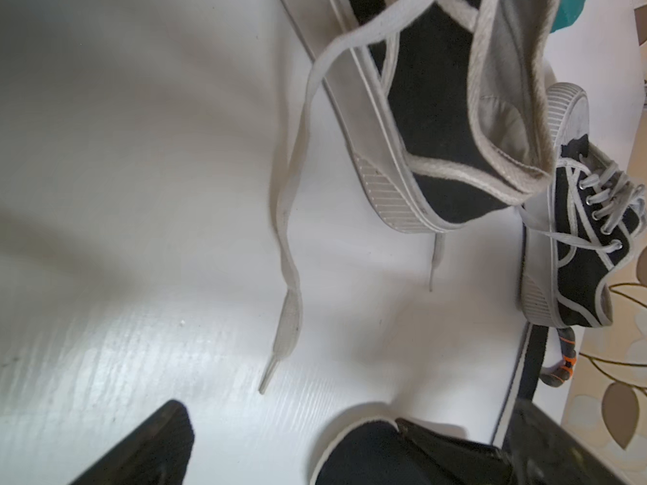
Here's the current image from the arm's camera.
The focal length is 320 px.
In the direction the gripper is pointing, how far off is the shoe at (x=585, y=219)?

The axial distance from the jaws to the shoe at (x=585, y=219) is 209 mm.

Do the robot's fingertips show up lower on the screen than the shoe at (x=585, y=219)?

Yes.

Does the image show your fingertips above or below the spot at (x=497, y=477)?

The fingertips appear above the spot at (x=497, y=477) in the image.

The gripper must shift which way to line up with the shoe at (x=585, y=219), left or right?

From the hand's current position, the shoe at (x=585, y=219) is to the right.

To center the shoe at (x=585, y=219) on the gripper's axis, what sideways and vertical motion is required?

The in-plane displacement from the gripper axis to the shoe at (x=585, y=219) amounts to 217 mm right and 35 mm down.

